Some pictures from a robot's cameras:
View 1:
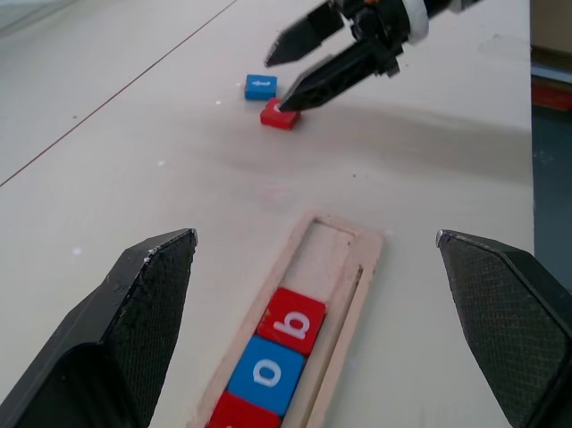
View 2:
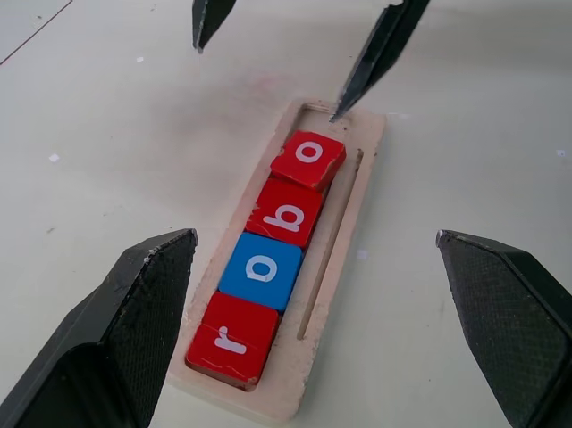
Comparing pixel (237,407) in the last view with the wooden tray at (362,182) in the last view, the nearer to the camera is pixel (237,407) in the last view.
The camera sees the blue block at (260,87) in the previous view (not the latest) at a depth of thirty-four centimetres.
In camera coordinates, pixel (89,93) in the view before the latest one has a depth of thirty-four centimetres.
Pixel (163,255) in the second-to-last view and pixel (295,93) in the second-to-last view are twenty-three centimetres apart.
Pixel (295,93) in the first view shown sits twenty-eight centimetres from the camera.
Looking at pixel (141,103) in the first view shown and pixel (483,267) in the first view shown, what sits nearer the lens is pixel (483,267) in the first view shown.
